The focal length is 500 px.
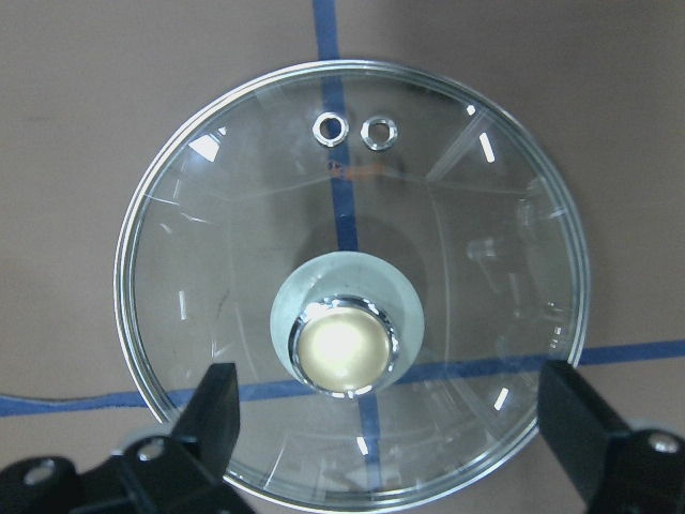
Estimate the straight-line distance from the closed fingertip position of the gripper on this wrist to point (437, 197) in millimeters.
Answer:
118

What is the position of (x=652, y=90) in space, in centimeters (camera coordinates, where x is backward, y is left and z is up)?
(-23.7, -14.3, 7.8)

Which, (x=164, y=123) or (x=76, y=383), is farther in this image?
(x=76, y=383)

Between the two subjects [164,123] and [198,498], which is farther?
[164,123]

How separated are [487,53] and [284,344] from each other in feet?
0.537

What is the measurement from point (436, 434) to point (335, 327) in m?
0.122

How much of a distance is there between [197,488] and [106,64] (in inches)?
8.84

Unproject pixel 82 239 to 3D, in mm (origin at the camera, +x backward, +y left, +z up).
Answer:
(-258, 139, 8)

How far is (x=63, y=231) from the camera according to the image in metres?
0.257

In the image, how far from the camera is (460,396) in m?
0.274

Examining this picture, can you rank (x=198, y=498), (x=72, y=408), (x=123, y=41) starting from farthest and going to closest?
(x=72, y=408) > (x=123, y=41) > (x=198, y=498)

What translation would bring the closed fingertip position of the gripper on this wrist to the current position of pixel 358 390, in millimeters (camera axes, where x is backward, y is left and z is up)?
(-43, 9, -16)

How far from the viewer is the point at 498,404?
27.5 cm

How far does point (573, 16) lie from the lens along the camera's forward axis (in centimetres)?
23.0

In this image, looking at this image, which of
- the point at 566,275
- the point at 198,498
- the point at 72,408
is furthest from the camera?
the point at 72,408

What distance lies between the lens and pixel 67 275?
0.862 ft

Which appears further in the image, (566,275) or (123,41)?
(566,275)

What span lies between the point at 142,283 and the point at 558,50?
236 mm

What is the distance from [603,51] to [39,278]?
0.304 meters

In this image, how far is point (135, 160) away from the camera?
0.817ft

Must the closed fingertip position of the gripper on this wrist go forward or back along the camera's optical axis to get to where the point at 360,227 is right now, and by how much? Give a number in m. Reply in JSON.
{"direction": "forward", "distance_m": 0.095}

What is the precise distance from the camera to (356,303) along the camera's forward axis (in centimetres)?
19.9

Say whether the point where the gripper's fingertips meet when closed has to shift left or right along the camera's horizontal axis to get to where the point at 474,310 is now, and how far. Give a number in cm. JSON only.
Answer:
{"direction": "right", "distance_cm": 5.3}

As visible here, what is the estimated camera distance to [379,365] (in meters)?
0.199

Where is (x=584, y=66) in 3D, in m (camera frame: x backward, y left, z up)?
(-0.235, -0.110, 0.089)

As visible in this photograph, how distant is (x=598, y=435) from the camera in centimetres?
10.8

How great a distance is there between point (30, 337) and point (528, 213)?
271 mm
